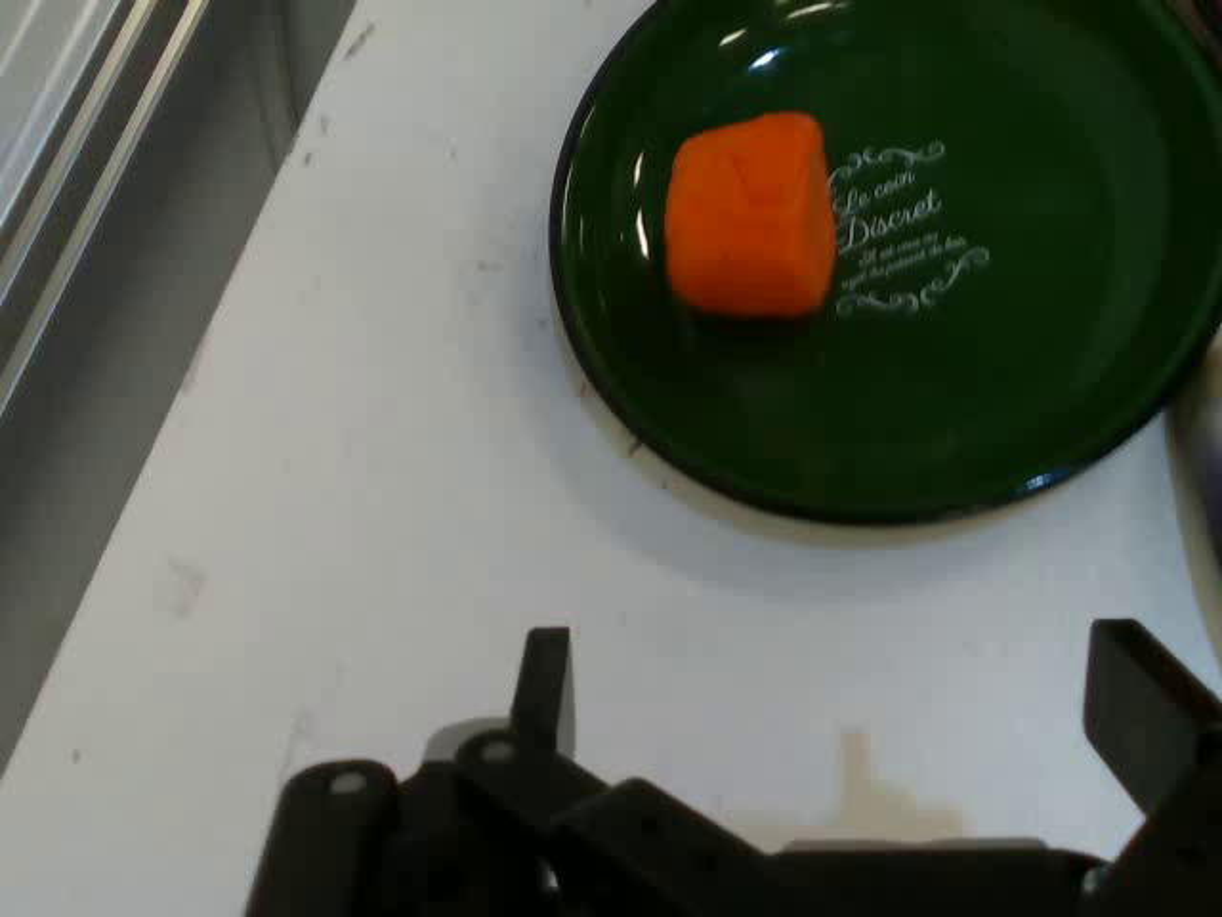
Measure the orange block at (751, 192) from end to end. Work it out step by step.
Actual size ≈ 6.3 cm
Edges: (751, 121), (751, 316)
Size in pixels = 316 - 121 = 195 px
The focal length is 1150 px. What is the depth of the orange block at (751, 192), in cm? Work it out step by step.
Distance = focal length × actual size / size in pixels = 1150 × 6.3 / 195 = 37.2 cm
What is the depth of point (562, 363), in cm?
42.7
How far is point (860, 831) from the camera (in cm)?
36.0
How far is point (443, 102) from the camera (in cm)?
47.1
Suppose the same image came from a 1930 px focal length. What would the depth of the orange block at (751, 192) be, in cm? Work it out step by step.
Distance = focal length × actual size / size in pixels = 1930 × 6.3 / 195 = 62.4 cm
